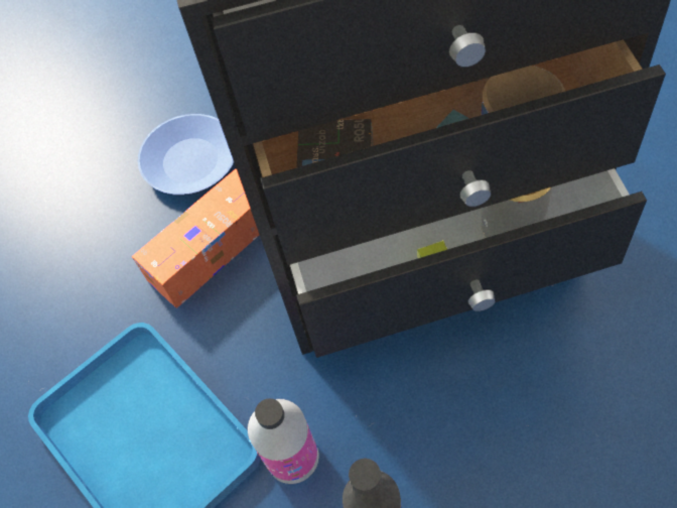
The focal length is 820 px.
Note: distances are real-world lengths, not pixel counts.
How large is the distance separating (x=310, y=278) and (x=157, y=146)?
44.4 centimetres

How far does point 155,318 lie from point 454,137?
590mm

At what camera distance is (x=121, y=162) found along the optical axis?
4.183ft

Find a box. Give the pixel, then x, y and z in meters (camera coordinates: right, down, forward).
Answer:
(198, 242), at (-0.186, -0.015, 1.104)

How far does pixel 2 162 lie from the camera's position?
4.260 ft

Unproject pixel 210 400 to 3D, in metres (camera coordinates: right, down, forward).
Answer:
(-0.165, 0.188, 1.060)

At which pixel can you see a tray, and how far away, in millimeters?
(143, 428), 1050 millimeters

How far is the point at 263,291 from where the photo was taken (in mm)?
1135

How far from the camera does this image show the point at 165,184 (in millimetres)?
1228

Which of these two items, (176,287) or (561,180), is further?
(176,287)

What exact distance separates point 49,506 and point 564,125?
75.6cm

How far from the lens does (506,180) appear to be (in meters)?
0.775

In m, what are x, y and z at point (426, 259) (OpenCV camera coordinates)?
(0.087, 0.005, 0.800)

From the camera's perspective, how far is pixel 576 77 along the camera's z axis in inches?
34.21

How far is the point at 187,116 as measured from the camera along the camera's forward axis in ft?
4.197

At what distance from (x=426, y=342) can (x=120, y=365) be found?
407mm

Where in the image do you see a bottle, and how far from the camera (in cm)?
(283, 440), 88.9 cm

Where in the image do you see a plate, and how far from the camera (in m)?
(184, 154), 1.265 m

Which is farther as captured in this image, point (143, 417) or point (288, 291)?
point (143, 417)

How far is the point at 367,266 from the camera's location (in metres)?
0.952
